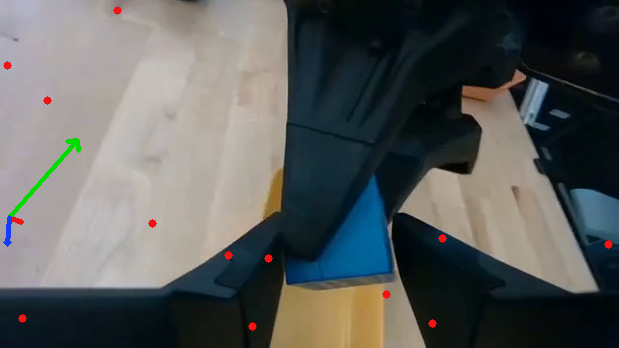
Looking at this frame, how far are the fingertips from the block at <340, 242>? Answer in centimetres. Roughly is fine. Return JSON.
{"value_cm": 2}
